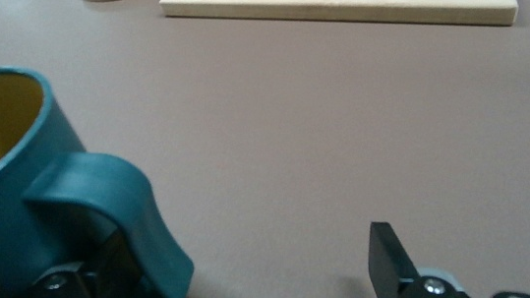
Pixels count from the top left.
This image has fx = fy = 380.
is the teal handle right of your jaws?
no
Camera directions only: what left/right, up/down and forward/back move takes the cup at column 46, row 202 to the teal handle at column 103, row 183? Measure in cm.
right 1.3, up 0.4, forward 0.5
